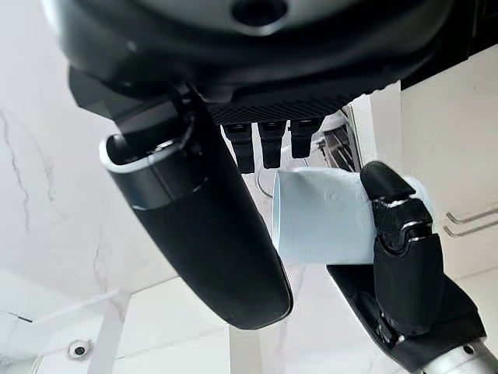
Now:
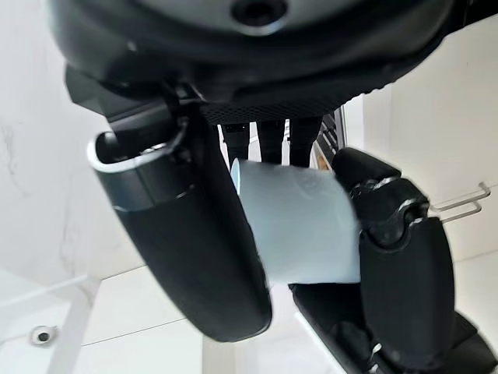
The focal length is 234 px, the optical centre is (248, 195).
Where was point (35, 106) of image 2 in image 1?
[71, 139]
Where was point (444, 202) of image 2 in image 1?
[468, 211]
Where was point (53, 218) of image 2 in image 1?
[87, 238]
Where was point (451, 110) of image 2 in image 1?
[467, 126]
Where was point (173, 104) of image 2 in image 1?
on the gripper
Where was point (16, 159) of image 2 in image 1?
[55, 186]
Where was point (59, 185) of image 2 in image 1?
[93, 208]
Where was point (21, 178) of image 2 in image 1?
[59, 203]
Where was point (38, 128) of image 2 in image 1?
[74, 158]
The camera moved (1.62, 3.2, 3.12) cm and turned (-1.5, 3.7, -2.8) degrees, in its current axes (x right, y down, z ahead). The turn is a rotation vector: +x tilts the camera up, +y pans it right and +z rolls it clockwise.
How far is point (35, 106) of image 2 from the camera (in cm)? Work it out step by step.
Match in image 1: (71, 139)
Lens distortion: small
With the camera's turn undone = (71, 139) rotated by (1.5, -3.7, 2.8) degrees = (48, 120)
Shift in y = 120 − 106 = 14 px
Pixels from centre = 120 − 195 = -75 px
Depth = (focal length × move down − pixels from centre × move ahead) / shift = (234 × 3.2 − (-75) × 3.12) / 14 = (748.8 − (-234)) / 14 = 982.8 / 14 = 70.2 cm
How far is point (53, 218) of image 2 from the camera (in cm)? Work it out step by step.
Match in image 1: (87, 238)
Lens distortion: small
With the camera's turn undone = (87, 238) rotated by (1.5, -3.7, 2.8) degrees = (63, 225)
Shift in x = 63 − 53 = 10 px
Pixels from centre = 63 − 248 = -185 px
Depth = (focal length × move right − pixels from centre × move ahead) / shift = (234 × 1.62 − (-185) × 3.12) / 10 = (379.08 − (-577.2)) / 10 = 956.28 / 10 = 95.6 cm
